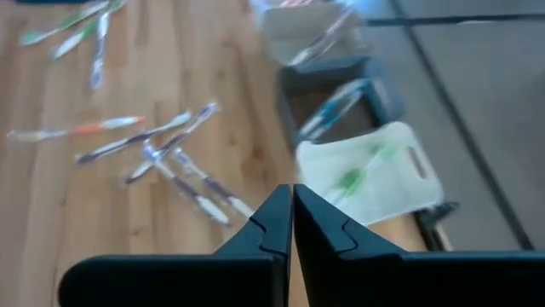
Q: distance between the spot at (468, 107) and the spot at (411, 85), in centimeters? My estimate is 37.6 cm.
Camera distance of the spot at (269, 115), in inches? Roughly 20.1 in from the viewpoint.
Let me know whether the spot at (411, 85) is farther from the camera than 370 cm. Nope
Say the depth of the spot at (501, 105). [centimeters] 174.7 cm or so.
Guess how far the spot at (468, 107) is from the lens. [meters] I'd estimate 1.701 m.
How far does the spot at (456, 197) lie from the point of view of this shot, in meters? I'd estimate 1.428 m.
